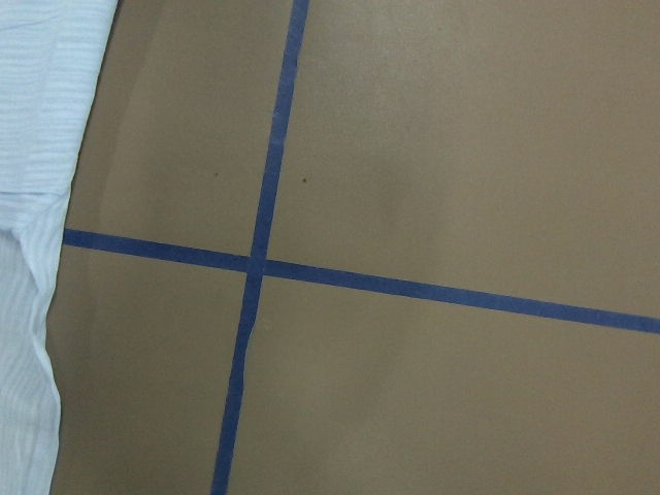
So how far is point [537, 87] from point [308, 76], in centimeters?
14.8 cm
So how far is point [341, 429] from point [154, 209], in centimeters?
17.7 cm
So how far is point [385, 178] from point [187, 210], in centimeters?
12.4 cm
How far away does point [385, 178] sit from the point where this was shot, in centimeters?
It's 30.0 cm away.
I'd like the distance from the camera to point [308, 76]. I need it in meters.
The depth is 0.298 m.
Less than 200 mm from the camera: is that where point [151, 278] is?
No
